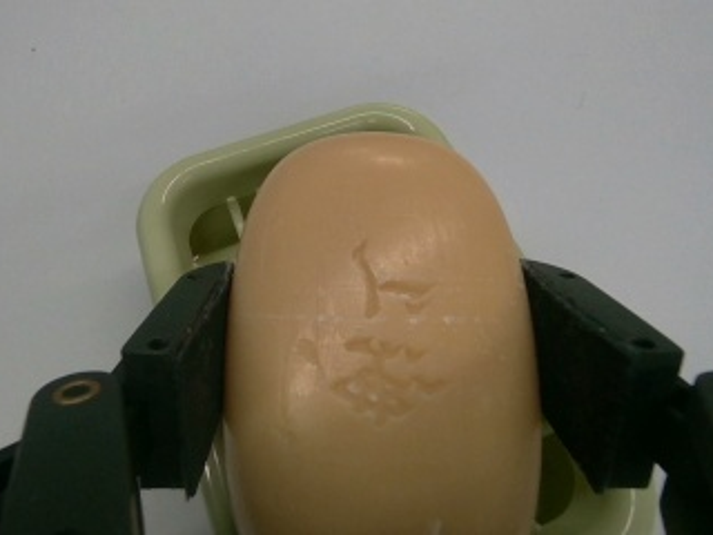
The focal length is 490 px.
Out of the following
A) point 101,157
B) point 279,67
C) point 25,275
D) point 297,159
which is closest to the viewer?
point 297,159

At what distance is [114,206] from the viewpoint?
155 millimetres

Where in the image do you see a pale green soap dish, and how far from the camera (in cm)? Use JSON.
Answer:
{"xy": [174, 206], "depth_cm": 12.1}

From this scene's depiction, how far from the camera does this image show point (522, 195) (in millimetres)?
164

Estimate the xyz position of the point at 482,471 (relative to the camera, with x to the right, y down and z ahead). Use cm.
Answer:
(1.8, 3.0, 7.1)

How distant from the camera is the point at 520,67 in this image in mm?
190

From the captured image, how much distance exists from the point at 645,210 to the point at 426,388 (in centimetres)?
13.0

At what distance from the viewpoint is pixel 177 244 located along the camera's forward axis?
0.389 ft

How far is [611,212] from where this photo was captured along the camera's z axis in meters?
0.163

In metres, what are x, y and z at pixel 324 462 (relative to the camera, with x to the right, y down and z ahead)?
(-0.005, 0.028, 0.068)

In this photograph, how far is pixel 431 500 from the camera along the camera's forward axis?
0.225 ft

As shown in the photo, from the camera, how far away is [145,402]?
0.213ft

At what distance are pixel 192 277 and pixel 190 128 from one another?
10.1 centimetres

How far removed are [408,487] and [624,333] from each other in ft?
0.124

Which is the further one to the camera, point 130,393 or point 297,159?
point 297,159

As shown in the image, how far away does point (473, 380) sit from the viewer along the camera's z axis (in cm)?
7.4

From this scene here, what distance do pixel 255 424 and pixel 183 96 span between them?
0.478ft

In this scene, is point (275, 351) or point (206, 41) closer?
point (275, 351)
